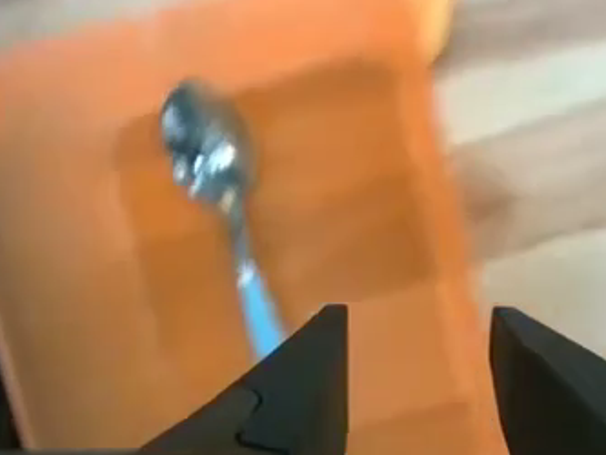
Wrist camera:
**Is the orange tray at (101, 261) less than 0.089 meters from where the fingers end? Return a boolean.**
False

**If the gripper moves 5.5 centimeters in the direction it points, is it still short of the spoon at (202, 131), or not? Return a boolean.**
True

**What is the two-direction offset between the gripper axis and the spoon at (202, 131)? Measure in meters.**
Left: 0.062 meters, then up: 0.020 meters.

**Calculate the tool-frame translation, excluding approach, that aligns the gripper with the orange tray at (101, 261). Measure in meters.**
Left: 0.111 meters, then down: 0.032 meters.

